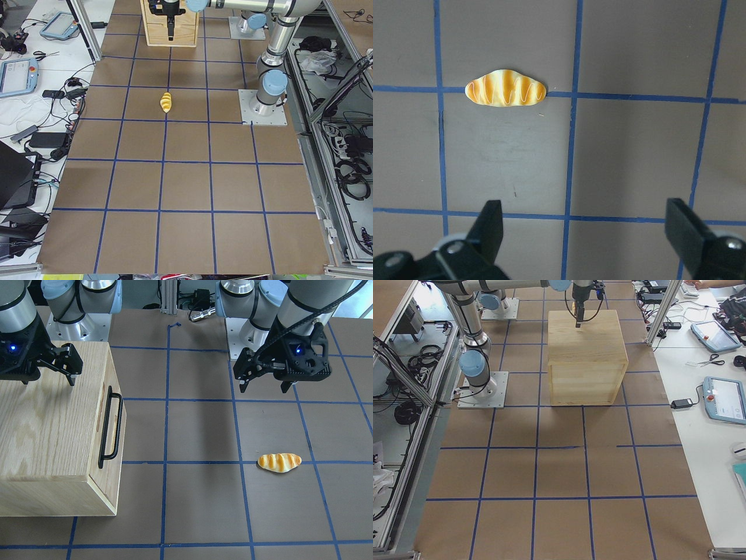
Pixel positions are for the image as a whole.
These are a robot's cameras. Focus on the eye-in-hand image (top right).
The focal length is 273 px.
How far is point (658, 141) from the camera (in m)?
0.496
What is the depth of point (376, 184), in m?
0.515
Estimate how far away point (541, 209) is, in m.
0.526
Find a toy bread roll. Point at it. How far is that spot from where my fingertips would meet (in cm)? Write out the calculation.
Where the fingertips would meet: pixel (583, 205), depth ≈ 15.9 cm
Toy bread roll: pixel (506, 88), depth ≈ 44.0 cm
Ahead = object depth - fingertip depth = 44.0 - 15.9 = 28.1 cm
Right of the fingertips ≈ -10.5 cm
Down from the fingertips ≈ -12.2 cm
Straight-line distance = sqrt(ahead^2 + right^2 + down^2) = sqrt(28.1^2 + (-10.5)^2 + (-12.2)^2) = 32.4 cm
